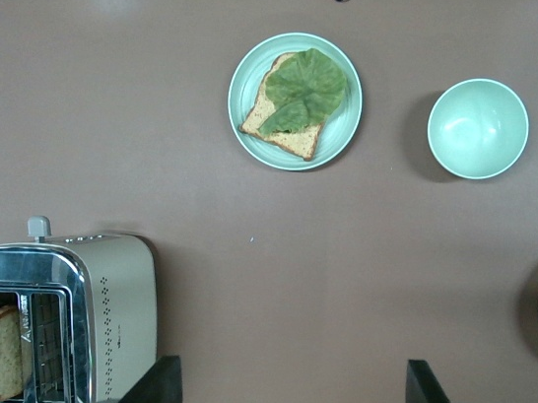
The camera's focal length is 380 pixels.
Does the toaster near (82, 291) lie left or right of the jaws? Easy: left.
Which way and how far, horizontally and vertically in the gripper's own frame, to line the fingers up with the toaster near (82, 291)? It's 0.269m left and 0.028m down.
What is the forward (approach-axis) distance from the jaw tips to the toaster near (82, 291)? Around 0.281m forward.
